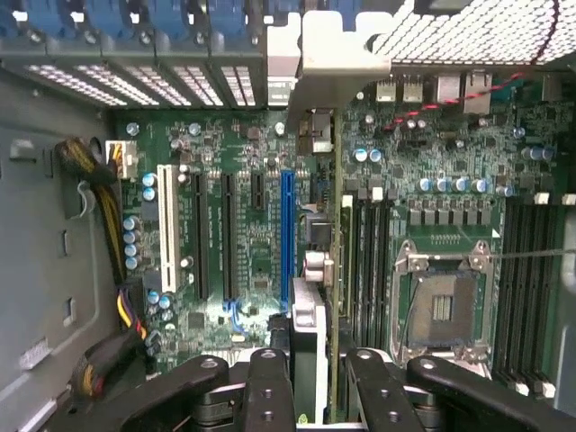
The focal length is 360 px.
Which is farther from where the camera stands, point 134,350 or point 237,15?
point 134,350

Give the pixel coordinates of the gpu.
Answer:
(321, 262)

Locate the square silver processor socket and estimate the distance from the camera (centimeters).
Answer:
[441, 307], 26.3 centimeters

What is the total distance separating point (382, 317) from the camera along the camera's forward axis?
0.259m

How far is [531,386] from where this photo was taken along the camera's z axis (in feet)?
0.850

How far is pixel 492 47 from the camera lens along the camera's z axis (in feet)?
0.590

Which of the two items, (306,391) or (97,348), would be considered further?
(97,348)

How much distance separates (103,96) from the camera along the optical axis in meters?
0.199

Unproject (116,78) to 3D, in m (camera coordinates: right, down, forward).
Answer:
(-0.080, -0.066, 0.164)

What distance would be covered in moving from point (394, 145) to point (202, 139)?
134 millimetres

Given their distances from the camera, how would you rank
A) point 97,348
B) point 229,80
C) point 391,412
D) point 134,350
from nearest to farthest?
point 391,412 < point 229,80 < point 97,348 < point 134,350

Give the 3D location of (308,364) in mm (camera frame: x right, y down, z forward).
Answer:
(7, 49, 120)

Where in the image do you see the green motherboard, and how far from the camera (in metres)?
(252,153), 0.245 metres

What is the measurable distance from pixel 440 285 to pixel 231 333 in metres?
0.157

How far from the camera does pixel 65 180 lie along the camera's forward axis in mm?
190

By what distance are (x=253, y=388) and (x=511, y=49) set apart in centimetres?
20.6

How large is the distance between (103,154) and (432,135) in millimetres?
224

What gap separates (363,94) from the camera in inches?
9.43

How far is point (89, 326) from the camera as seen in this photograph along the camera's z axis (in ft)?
0.703

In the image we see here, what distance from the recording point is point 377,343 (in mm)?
262
